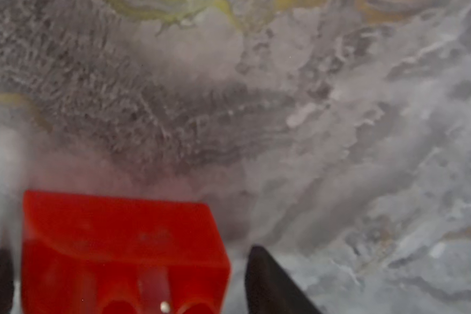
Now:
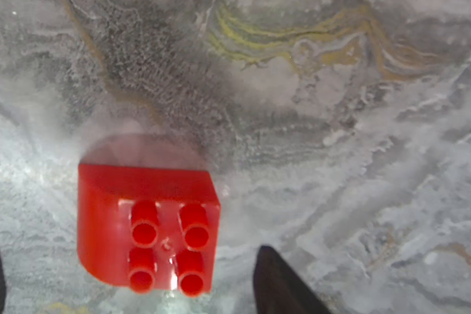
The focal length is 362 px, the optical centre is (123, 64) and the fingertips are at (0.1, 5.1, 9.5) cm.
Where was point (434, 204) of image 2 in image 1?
[441, 184]
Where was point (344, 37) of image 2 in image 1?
out of view
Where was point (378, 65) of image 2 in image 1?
[357, 3]
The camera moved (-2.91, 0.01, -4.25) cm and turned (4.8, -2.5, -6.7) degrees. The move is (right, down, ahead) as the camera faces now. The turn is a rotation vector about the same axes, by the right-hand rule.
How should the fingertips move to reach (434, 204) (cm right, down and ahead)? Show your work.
In image 1: (441, 184)
Lens distortion: small
Corrected for the turn = (441, 184) rotated by (-4.8, 2.5, 6.7) degrees = (463, 265)
Parallax in y = 265 - 204 = 61 px
Pixels from centre = 265 - 64 = 201 px
Depth = (focal length · move down - pixels from centre · move ahead) / parallax = (362 · 0.01 - 201 · (-4.25)) / 61 = (3.62 - (-854.25)) / 61 = 857.87 / 61 = 14.1 cm
Right of the camera ≈ 12.2 cm
Down from the camera ≈ 5.1 cm
From the fingertips = (right, down, depth) - fingertips = (12.2, 5.1, 14.1) - (0.1, 5.1, 9.5) = (12.1, 0.0, 4.6) cm
Would the fingertips close on that exact spot? no
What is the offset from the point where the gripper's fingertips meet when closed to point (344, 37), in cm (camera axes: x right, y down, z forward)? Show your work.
In image 1: out of view, so can't triangulate
Depth by eye ≈ 12.0 cm
Right of the camera = (x - centre x) · depth / focal length = (344 - 123) · 12.0 / 362 = 7.3 cm
Down from the camera = (y - centre y) · depth / focal length = (37 - 64) · 12.0 / 362 = -0.9 cm
From the fingertips = (right, down, depth) - fingertips = (7.3, -0.9, 12.0) - (0.1, 5.1, 9.5) = (7.2, -6.0, 2.5) cm
Would the fingertips close on that exact spot? no
